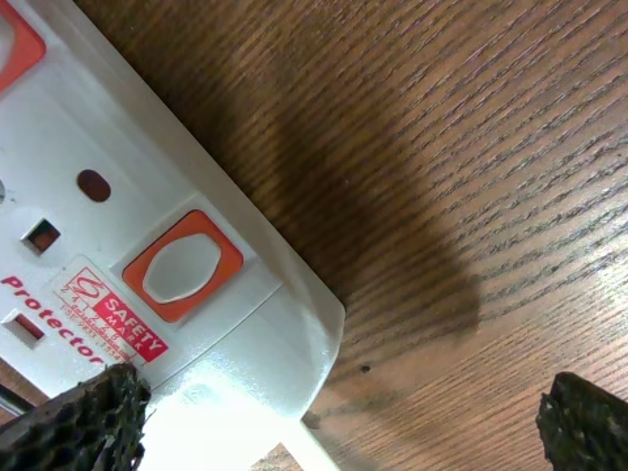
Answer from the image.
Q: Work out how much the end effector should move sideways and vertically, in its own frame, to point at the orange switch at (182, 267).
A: 3.6 cm to the left, then 2.6 cm up
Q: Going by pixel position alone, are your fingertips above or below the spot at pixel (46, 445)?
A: above
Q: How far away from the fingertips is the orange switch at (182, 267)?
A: 4.5 cm
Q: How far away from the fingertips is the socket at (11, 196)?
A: 8.1 cm
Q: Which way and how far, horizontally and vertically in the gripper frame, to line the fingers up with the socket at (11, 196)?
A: 6.9 cm to the left, then 4.2 cm up
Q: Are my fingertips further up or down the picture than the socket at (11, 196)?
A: down
